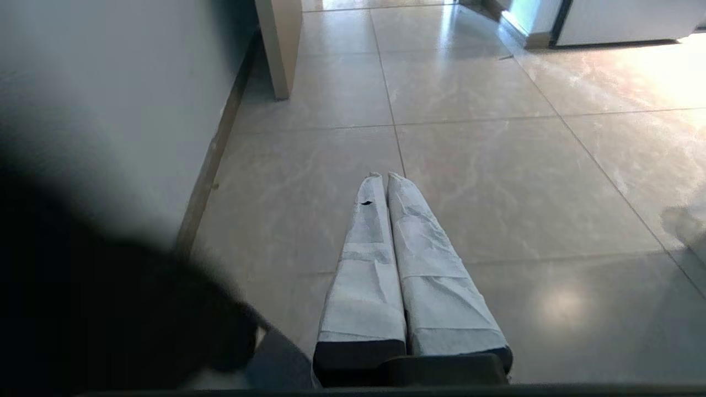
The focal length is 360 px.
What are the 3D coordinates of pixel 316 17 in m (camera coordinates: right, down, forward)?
(-0.218, -1.079, 2.067)

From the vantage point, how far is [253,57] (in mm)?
1681

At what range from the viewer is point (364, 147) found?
3.958ft

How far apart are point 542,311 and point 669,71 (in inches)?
55.32

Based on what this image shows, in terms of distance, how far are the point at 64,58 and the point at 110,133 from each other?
0.133 m

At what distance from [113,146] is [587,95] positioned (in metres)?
1.566

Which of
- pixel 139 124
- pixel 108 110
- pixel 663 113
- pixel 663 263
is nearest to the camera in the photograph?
pixel 108 110

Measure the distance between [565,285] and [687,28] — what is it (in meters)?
1.633

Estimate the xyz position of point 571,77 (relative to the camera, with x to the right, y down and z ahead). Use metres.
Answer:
(0.905, -0.528, 1.489)

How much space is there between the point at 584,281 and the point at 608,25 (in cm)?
137.8

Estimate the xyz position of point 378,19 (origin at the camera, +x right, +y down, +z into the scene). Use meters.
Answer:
(0.136, -1.046, 2.023)

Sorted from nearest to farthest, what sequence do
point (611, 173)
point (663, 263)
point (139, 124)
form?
point (139, 124), point (663, 263), point (611, 173)

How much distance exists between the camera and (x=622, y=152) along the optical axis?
1143 mm

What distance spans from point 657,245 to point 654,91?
842 mm

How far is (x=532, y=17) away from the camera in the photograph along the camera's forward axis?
161.8cm

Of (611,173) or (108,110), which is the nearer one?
(108,110)

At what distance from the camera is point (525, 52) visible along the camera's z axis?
1.669 metres

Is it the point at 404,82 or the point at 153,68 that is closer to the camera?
the point at 153,68

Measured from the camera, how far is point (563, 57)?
5.314ft

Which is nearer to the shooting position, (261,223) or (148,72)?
(148,72)

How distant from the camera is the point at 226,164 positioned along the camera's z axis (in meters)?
1.162

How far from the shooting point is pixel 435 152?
1177mm

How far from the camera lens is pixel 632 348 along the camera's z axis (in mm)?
719
